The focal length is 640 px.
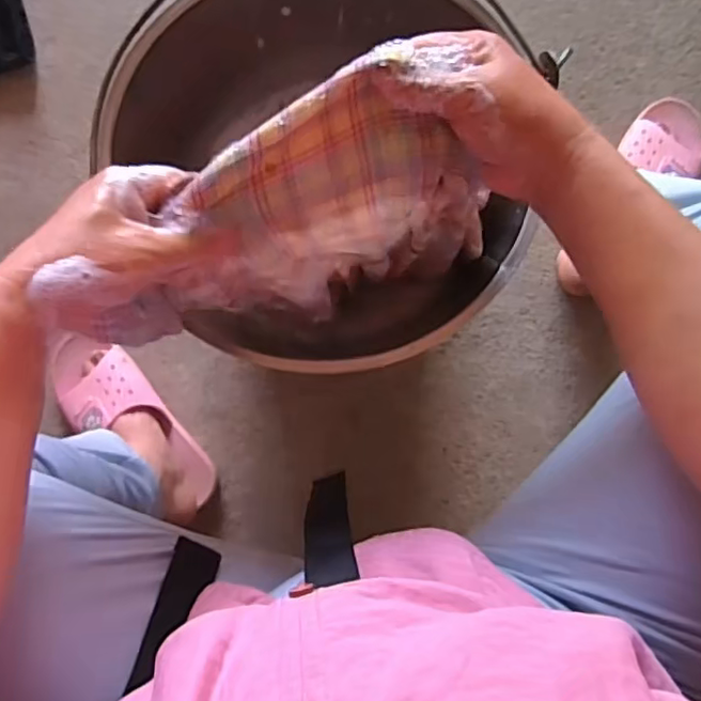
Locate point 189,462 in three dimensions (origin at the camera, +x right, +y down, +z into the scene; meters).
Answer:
(-0.185, 0.128, 0.740)

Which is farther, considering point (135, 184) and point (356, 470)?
point (356, 470)

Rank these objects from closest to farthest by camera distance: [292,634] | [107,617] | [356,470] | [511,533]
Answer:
[292,634] < [107,617] < [511,533] < [356,470]

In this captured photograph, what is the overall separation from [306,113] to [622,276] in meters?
0.185

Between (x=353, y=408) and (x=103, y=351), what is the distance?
0.970 ft

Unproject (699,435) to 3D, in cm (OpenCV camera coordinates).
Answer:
(16.4, 4.0, 30.3)

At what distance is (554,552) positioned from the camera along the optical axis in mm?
411

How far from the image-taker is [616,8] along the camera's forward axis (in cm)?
76.9

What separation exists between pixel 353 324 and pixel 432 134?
27.9 cm

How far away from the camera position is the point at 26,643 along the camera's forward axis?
0.337 metres

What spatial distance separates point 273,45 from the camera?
583mm

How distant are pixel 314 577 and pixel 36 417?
178mm

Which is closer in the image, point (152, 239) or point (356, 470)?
point (152, 239)

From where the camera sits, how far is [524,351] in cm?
76.4

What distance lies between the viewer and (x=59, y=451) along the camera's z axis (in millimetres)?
468

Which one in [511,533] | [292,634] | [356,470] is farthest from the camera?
[356,470]

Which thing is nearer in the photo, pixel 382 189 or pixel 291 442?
pixel 382 189

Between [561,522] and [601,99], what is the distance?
0.560 m

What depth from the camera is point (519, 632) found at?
0.263m

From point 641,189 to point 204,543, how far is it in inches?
13.62

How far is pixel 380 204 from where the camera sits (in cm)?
40.2

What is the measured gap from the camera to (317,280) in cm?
46.4

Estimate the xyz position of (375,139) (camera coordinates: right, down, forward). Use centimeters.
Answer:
(1.4, -12.0, 36.6)
